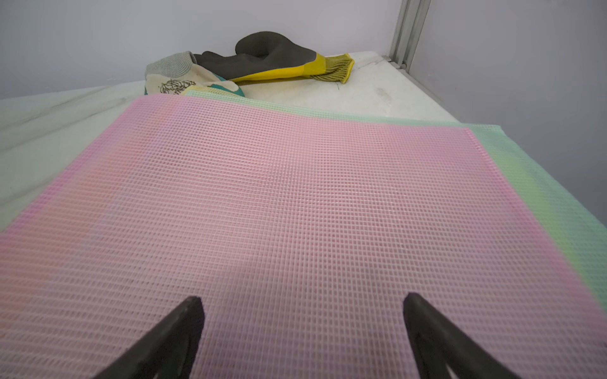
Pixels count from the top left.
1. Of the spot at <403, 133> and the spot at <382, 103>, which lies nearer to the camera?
spot at <403, 133>
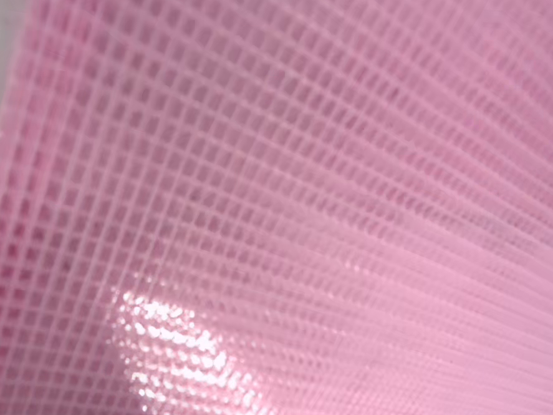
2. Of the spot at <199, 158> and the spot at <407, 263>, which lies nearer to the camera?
spot at <199, 158>
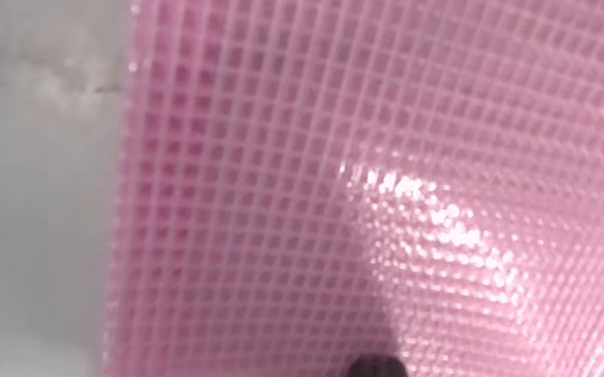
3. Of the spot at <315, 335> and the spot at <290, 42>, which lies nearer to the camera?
spot at <290, 42>
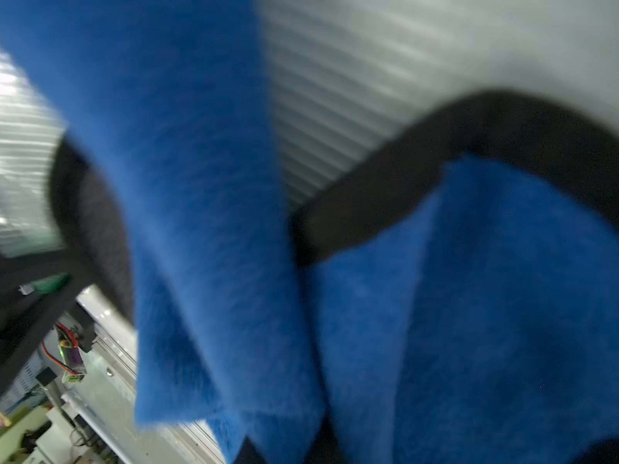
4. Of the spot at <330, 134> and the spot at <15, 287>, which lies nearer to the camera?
spot at <330, 134>
